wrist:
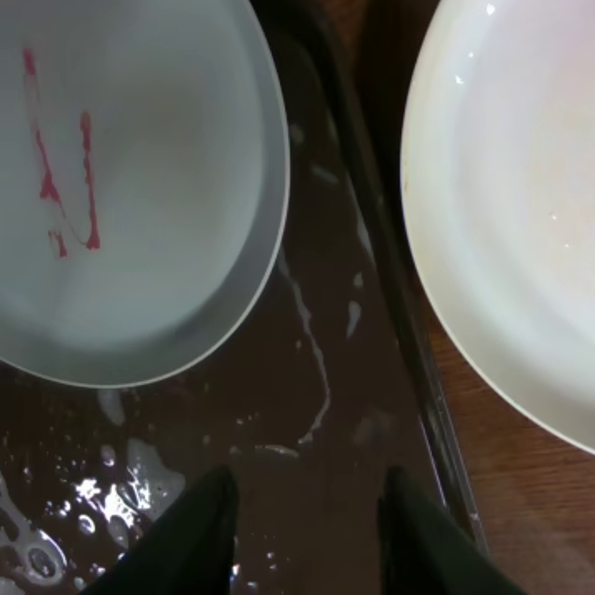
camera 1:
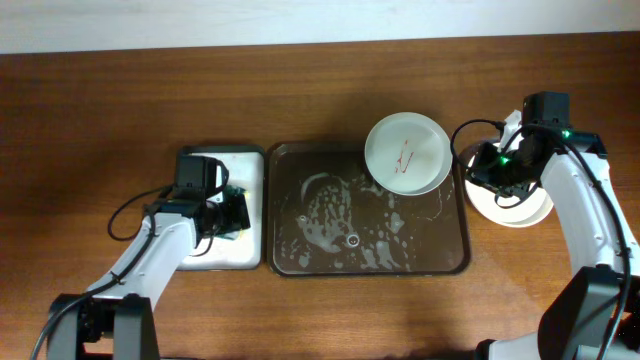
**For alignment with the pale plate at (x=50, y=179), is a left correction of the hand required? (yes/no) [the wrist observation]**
Yes.

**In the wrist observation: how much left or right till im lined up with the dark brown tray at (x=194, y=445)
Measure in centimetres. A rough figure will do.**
5 centimeters to the left.

